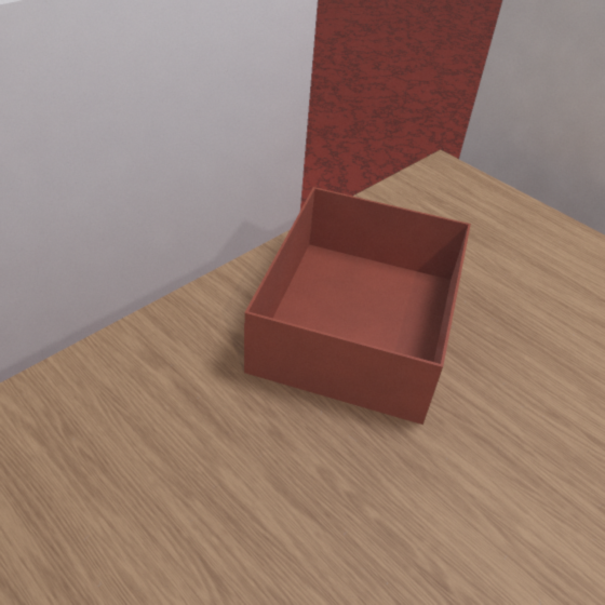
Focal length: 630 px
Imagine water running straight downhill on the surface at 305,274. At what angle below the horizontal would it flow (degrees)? 0°.
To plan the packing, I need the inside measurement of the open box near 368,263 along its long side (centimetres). 23.6 cm.
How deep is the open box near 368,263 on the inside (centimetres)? 9.0 cm.
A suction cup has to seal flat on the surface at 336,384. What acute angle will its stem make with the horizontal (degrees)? 0°.
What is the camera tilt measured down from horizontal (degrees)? 44°.
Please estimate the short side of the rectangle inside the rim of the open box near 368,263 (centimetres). 19.4 cm.
